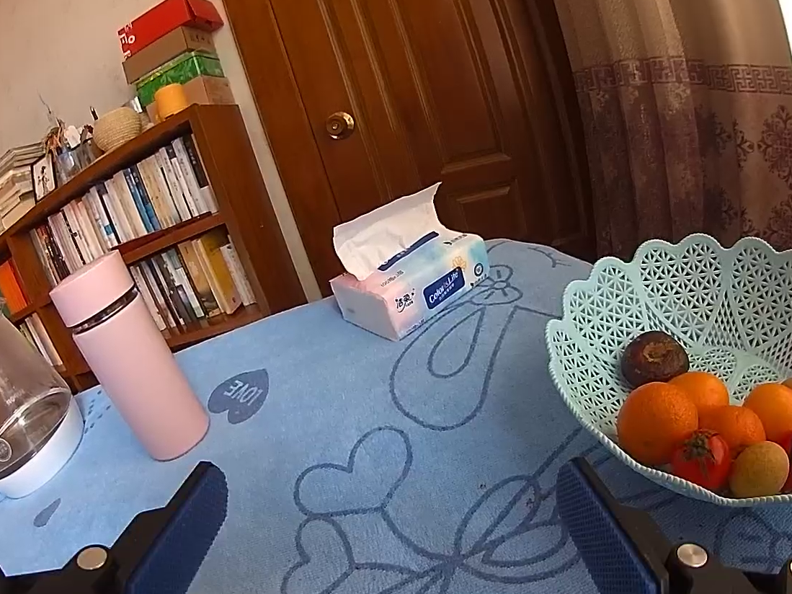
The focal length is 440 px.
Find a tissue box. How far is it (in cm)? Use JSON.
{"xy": [421, 280], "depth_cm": 37.8}
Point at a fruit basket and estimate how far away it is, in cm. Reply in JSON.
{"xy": [754, 316], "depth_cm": 22.8}
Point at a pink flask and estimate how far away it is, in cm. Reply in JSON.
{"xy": [101, 306], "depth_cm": 25.9}
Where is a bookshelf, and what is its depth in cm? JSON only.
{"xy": [245, 211], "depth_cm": 99.8}
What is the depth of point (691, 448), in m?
0.141
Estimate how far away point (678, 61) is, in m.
0.513
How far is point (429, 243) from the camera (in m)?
0.404
